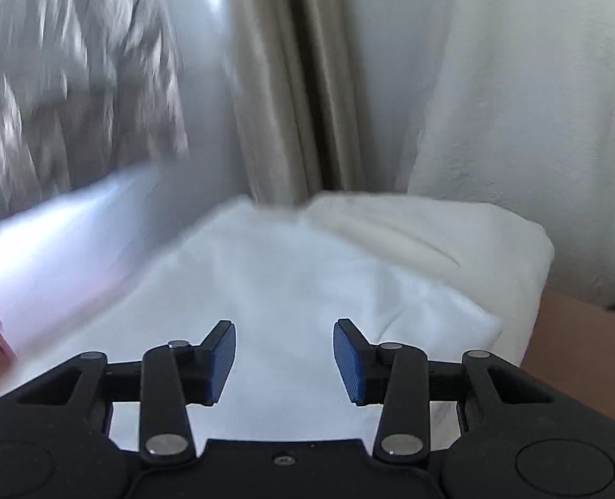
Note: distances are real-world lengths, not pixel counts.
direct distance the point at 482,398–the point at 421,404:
1.3 cm.
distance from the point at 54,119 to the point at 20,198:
16.0 cm.
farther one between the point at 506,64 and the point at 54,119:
The point at 54,119.
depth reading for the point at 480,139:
45.0 cm.
